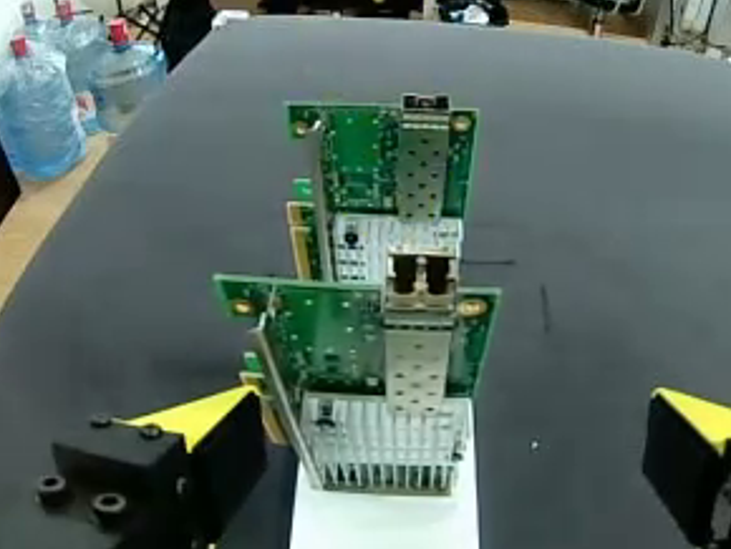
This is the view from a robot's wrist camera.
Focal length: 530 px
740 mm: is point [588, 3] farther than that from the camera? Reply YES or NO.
YES.
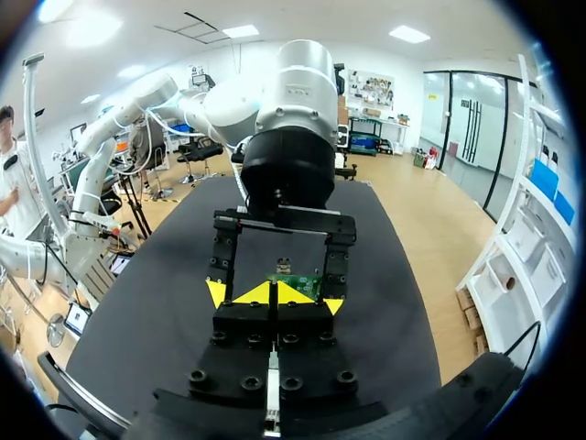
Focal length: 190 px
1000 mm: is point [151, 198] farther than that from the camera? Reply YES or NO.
YES.
